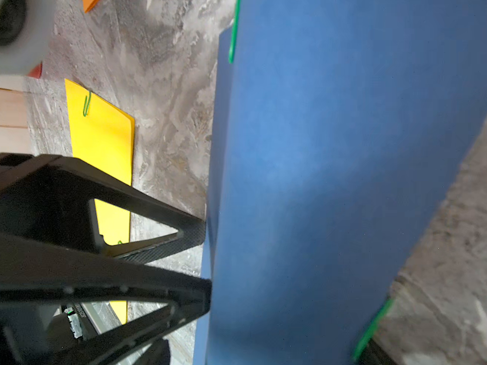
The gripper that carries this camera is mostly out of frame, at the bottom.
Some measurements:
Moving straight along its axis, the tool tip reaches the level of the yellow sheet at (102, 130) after 0.174 m.
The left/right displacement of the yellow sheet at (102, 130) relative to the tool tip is 0.153 m left.
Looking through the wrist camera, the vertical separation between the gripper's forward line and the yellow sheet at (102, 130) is 0.048 m up.
